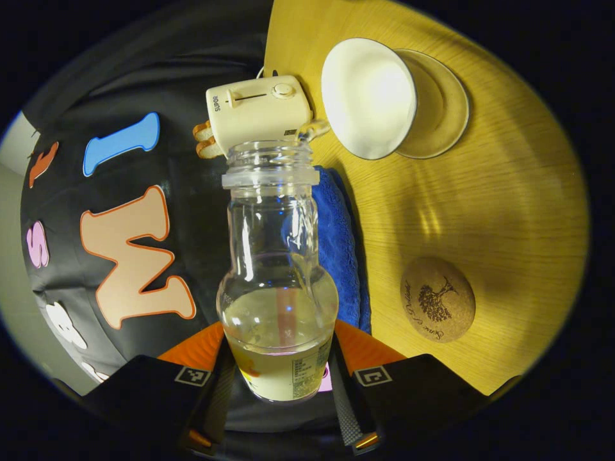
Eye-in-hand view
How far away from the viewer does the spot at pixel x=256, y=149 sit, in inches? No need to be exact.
3 inches

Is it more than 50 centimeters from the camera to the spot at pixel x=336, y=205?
no

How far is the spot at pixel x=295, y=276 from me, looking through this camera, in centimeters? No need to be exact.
9 centimeters

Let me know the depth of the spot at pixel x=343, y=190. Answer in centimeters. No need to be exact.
25 centimeters

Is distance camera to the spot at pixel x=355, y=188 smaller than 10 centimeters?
no

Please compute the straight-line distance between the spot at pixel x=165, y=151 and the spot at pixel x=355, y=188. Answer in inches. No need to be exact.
18 inches

